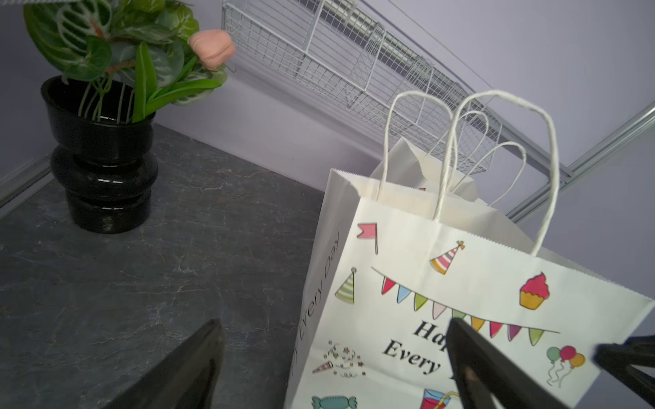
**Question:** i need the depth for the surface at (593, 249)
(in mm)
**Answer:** Roughly 630 millimeters.

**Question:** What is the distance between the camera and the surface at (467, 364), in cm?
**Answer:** The camera is 8.0 centimeters from the surface at (467, 364).

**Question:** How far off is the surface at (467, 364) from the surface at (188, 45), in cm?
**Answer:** roughly 34.8 centimeters

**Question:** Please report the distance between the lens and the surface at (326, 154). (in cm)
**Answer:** Roughly 63.7 centimeters from the viewpoint.

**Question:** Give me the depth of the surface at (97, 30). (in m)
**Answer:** I'd say 0.201 meters.

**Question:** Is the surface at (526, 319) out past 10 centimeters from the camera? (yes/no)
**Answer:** Yes.

